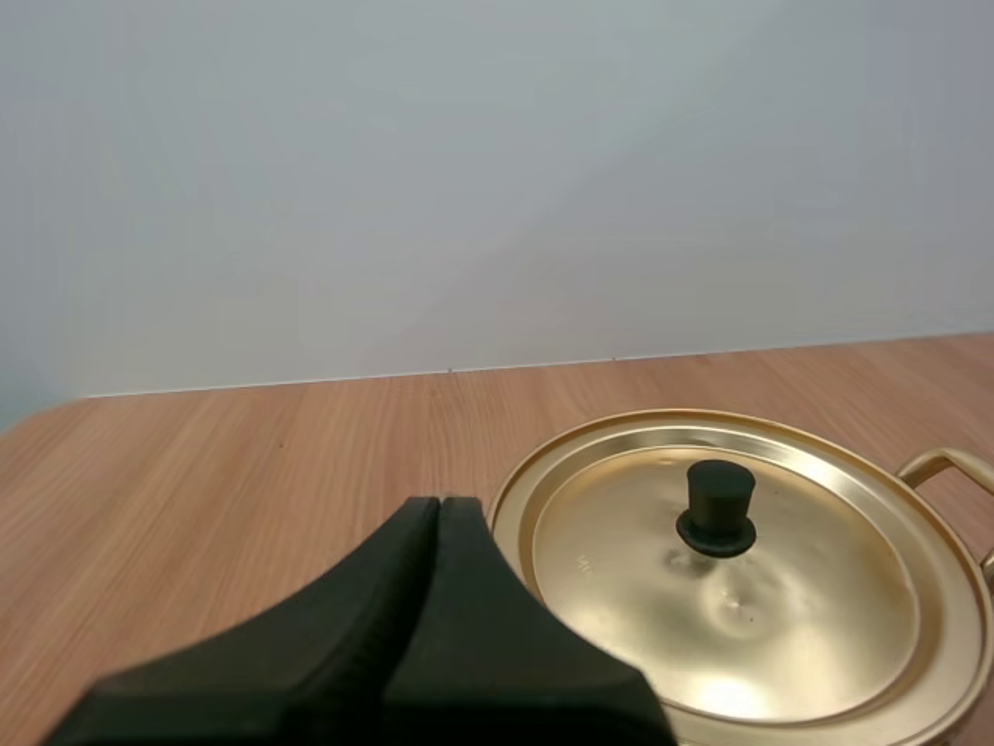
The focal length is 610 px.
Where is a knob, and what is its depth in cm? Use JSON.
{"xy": [716, 527], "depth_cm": 21.5}
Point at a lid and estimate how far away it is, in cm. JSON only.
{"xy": [774, 578], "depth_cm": 20.6}
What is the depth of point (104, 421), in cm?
45.5
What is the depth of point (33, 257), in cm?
43.2
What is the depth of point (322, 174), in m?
0.423
